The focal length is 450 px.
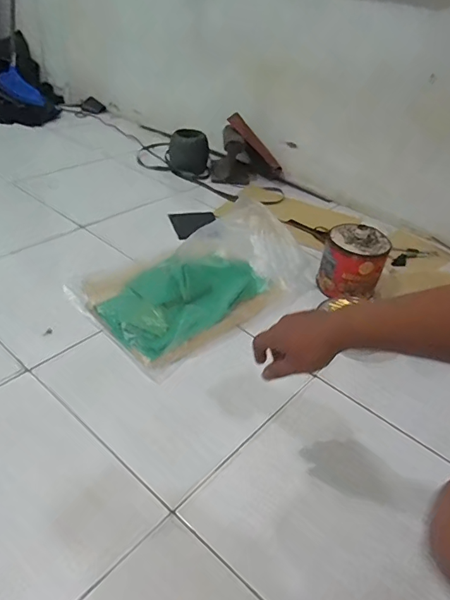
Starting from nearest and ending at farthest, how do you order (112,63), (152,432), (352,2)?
(152,432), (352,2), (112,63)

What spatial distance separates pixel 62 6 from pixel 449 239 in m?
1.863

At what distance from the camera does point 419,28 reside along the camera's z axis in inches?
47.74

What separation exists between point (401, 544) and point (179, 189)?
129.0 centimetres

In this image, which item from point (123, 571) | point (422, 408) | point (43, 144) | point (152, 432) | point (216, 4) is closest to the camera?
point (123, 571)

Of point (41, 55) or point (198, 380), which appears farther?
point (41, 55)

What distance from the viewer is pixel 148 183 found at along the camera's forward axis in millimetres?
1647

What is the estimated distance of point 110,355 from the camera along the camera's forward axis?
3.029 feet

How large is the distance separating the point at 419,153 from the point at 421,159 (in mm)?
20

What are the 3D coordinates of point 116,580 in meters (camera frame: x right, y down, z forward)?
(-0.140, 0.363, 0.581)

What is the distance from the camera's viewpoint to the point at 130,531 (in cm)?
63.9

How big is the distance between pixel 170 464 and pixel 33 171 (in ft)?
5.000

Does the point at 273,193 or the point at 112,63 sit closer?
the point at 273,193

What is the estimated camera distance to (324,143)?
1591 mm

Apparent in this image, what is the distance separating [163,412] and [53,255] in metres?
0.563

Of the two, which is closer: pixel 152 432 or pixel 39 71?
pixel 152 432

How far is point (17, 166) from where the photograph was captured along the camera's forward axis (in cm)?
181.6

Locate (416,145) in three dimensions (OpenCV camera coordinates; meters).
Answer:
(0.582, -0.468, 1.382)

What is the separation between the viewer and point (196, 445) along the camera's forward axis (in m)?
0.769

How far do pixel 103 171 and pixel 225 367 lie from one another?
39.56 inches

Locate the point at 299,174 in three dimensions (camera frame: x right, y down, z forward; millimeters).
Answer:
(284, -474, 1719)

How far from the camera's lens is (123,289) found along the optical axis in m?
1.025

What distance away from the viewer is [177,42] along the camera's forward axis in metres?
1.830
